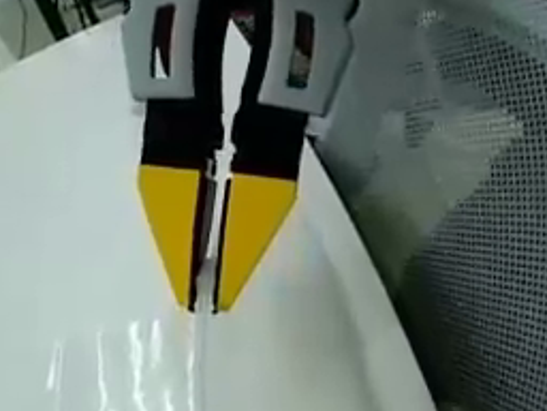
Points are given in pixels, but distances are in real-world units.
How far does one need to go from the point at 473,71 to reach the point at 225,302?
0.621 ft

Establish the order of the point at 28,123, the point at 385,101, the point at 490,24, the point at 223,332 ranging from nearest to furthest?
the point at 490,24 → the point at 223,332 → the point at 385,101 → the point at 28,123

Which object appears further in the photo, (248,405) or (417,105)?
(417,105)

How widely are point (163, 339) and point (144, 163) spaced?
156mm

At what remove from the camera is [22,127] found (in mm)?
508

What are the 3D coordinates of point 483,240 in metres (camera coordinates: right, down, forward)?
(0.118, 0.016, 0.232)

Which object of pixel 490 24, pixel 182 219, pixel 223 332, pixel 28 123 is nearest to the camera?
pixel 182 219

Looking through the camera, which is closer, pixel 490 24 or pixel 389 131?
pixel 490 24

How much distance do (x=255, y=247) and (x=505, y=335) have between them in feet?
0.511

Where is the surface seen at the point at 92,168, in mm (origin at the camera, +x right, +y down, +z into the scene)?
(-170, -39, 406)

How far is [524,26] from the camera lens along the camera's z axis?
0.636 ft

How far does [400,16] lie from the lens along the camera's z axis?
270mm

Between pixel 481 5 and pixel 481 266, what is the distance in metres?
0.143

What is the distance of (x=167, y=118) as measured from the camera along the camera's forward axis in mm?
148

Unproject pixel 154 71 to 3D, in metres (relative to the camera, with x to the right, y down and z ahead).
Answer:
(-0.039, -0.047, 0.147)

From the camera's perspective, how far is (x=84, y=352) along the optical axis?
0.269m

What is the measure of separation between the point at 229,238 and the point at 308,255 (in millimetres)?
151

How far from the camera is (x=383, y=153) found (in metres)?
0.304

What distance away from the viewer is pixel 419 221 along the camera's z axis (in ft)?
0.913

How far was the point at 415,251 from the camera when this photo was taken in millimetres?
280

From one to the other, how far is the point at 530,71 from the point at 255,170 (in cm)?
15.9

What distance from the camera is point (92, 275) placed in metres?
0.314
